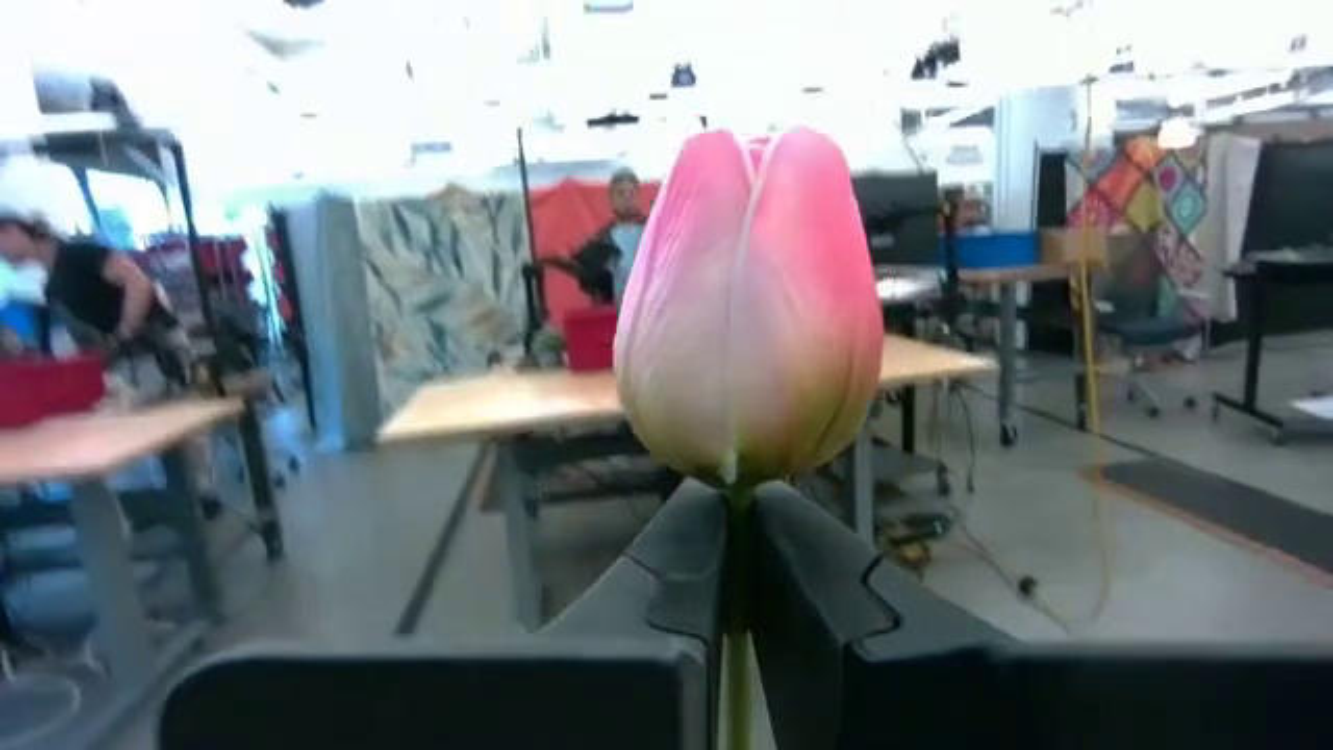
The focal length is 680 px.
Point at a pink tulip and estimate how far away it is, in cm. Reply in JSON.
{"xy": [752, 323], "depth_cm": 8.8}
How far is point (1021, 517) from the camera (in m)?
2.894
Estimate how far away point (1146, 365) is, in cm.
472.9
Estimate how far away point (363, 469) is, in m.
4.280
